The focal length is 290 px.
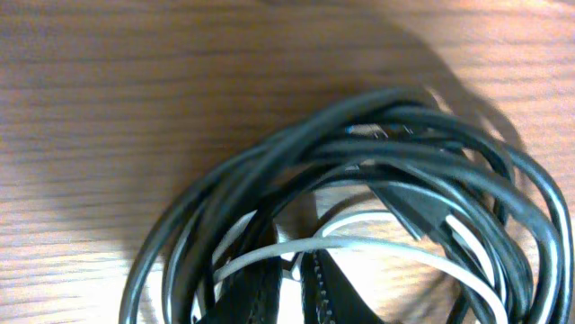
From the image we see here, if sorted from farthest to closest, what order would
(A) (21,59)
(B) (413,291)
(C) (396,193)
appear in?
(B) (413,291) → (C) (396,193) → (A) (21,59)

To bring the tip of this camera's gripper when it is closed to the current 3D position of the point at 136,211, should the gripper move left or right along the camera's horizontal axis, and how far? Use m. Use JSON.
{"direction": "left", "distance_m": 0.043}

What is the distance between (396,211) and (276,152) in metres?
0.043

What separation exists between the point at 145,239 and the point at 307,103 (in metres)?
0.061

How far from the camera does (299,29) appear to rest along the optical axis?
7.5 centimetres

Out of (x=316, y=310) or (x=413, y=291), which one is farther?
(x=413, y=291)

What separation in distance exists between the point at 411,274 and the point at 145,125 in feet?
0.342

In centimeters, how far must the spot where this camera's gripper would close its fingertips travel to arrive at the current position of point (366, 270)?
3.1

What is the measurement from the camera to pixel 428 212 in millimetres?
91

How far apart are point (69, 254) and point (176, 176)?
0.130 ft

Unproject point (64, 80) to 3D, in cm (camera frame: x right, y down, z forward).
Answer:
(-5.4, -2.0, 7.0)

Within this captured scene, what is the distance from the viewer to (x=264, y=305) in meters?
0.075

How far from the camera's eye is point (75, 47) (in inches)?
2.67

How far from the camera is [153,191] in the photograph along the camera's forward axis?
0.082 m

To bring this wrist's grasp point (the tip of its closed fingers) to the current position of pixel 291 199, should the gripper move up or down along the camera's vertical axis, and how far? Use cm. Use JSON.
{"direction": "up", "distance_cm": 2.3}

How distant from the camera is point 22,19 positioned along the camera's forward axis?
0.064 m

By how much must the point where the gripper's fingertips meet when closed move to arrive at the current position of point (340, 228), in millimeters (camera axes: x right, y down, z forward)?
(18, -12, 1)

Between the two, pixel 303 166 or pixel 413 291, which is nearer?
pixel 303 166

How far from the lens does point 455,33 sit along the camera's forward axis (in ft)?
0.271

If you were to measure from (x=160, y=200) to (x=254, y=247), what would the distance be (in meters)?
0.031

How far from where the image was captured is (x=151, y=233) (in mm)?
83

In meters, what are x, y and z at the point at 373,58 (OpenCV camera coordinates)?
(0.023, -0.029, 0.081)

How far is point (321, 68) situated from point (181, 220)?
0.058 metres

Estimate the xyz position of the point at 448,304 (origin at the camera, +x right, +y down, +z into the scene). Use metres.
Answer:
(0.066, 0.058, 0.119)

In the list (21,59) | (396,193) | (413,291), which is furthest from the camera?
(413,291)

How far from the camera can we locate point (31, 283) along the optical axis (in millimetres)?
85
